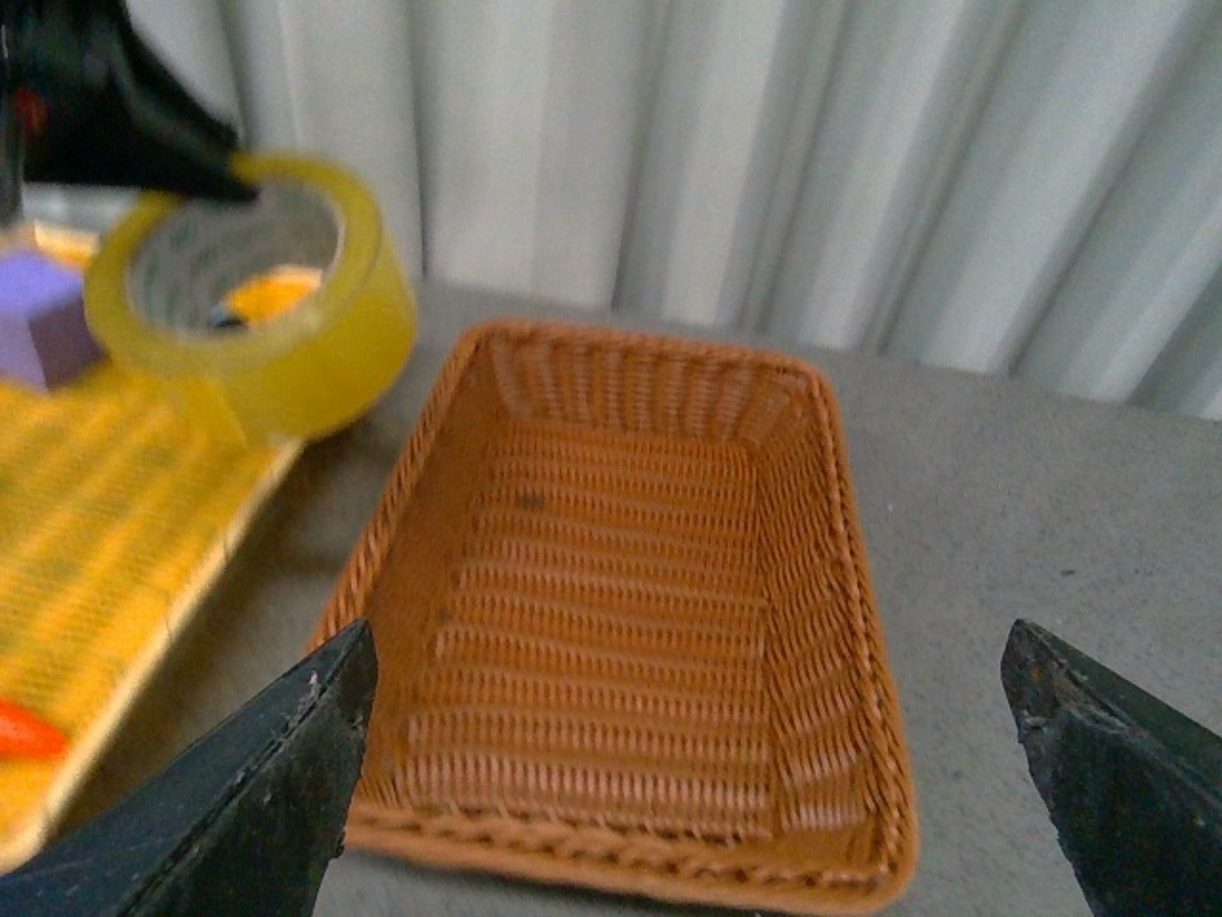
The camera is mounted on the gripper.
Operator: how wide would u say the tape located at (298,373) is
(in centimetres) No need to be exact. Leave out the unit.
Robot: 11
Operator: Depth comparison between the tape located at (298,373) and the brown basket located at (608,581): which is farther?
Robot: brown basket
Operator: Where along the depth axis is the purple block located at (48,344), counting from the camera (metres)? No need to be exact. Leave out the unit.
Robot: 0.47
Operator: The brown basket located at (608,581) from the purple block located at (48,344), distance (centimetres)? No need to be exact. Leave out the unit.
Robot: 38
